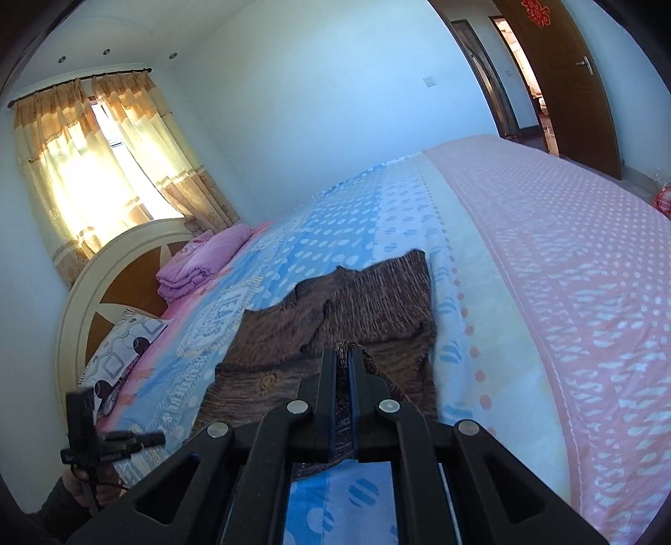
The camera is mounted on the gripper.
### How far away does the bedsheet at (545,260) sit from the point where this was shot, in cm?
About 26.5 cm from the camera.

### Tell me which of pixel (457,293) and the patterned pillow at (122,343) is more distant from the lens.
The patterned pillow at (122,343).

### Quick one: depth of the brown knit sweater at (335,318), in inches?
Depth: 15.8 in.

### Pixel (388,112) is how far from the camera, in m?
Looks like 1.725 m.

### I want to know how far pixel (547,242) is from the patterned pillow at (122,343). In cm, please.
130.0 cm

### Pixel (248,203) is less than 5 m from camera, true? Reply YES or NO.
YES

